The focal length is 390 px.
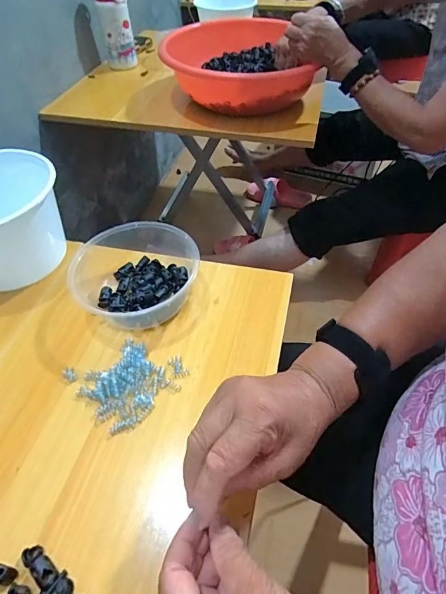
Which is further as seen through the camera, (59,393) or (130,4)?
(130,4)

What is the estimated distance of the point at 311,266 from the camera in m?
1.139

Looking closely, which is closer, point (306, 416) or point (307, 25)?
point (306, 416)

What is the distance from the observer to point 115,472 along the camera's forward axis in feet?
1.201

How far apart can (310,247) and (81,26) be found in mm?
753

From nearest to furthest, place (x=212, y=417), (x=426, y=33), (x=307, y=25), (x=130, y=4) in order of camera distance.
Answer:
(x=212, y=417), (x=307, y=25), (x=130, y=4), (x=426, y=33)

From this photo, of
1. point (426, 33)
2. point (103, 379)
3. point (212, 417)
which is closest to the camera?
point (212, 417)

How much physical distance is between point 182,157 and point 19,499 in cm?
143.8

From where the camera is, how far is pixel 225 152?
1.432 m

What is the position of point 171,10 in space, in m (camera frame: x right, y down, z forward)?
(-0.177, -0.982, 1.249)

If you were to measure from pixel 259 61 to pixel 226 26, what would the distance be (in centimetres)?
11.0

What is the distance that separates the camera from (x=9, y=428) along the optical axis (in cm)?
39.1

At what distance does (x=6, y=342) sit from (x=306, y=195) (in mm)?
1141

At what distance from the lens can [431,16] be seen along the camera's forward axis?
4.352 feet

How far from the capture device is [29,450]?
38.0cm

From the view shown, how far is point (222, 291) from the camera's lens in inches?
18.87

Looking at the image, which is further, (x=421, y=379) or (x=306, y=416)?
(x=421, y=379)

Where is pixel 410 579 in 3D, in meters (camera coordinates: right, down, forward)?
(0.120, 0.180, 0.258)

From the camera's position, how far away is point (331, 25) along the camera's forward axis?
2.019ft

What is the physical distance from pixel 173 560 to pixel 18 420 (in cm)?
21.1

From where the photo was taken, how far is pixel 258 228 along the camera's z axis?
46.02 inches

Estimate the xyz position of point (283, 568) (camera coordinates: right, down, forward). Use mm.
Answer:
(109, 478, 728)

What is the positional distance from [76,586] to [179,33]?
95.3 cm
